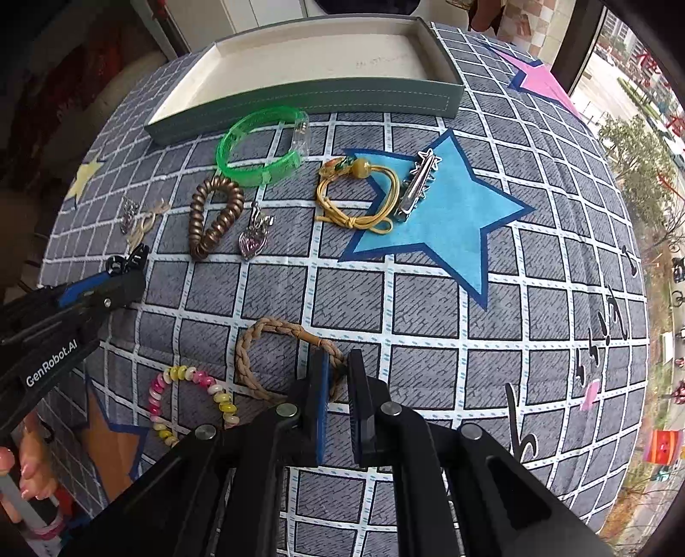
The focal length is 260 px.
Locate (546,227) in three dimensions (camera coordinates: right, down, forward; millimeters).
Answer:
(147, -45, 135)

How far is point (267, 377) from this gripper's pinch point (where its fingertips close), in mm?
41

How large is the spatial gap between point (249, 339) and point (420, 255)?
10.7cm

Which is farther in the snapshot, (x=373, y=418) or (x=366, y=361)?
(x=366, y=361)

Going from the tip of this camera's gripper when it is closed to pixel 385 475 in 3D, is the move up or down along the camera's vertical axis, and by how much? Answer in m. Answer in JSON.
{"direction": "down", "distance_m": 0.063}

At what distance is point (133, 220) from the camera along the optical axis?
7.29 inches

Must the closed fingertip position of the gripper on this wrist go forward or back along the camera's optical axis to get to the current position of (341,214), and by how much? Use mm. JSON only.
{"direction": "forward", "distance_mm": 22}

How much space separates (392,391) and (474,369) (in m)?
0.047

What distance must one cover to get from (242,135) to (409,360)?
213mm

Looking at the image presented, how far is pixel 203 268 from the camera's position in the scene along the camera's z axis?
0.522 ft

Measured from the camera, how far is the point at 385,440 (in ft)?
0.220

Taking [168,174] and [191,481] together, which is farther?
[168,174]

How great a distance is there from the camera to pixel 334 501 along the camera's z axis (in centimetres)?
11.6

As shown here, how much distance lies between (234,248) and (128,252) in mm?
118

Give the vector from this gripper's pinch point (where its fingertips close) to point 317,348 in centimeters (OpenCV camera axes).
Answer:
(-1.0, -0.6, 0.9)

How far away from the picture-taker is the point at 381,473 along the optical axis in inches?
4.61

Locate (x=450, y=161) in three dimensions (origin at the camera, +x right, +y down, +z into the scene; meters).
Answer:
(0.080, -0.091, 0.155)

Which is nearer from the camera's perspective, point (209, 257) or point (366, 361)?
point (366, 361)

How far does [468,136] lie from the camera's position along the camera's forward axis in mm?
159

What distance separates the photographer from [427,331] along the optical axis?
13.2 centimetres

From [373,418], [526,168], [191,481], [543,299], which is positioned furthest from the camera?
[526,168]

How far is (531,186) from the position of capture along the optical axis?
143 millimetres

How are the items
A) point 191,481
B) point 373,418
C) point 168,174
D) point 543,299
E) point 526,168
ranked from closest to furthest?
point 191,481 → point 373,418 → point 543,299 → point 526,168 → point 168,174

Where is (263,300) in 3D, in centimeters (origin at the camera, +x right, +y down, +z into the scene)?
(-4.1, 0.4, 14.8)

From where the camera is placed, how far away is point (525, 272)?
0.431ft

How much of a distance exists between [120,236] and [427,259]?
0.857 ft

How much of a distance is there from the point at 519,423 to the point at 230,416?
0.557 feet
